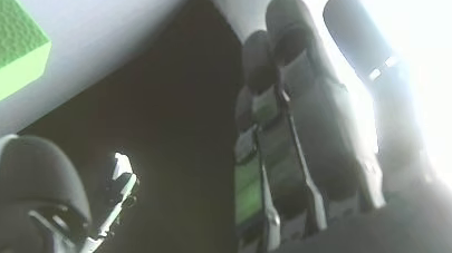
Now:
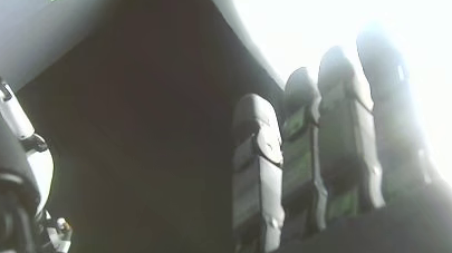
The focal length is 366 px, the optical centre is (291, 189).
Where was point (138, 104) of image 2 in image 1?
[162, 130]
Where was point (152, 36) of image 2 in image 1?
[181, 69]
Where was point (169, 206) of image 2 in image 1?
[179, 229]
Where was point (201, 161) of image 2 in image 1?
[215, 187]
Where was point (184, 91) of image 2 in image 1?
[206, 122]
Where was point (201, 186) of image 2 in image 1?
[212, 212]
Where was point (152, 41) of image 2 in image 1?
[181, 74]
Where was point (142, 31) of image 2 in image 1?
[172, 65]
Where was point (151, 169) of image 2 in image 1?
[166, 192]
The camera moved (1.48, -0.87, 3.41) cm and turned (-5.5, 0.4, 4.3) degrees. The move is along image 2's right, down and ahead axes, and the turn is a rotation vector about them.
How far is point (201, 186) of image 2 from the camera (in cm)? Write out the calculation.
Match in image 1: (212, 212)
Lens distortion: small
With the camera's turn undone = (212, 212) rotated by (5.5, -0.4, -4.3) degrees = (210, 183)
Shift in x = 210 - 201 = 9 px, too small to triangulate
Estimated depth ≈ 84.2 cm
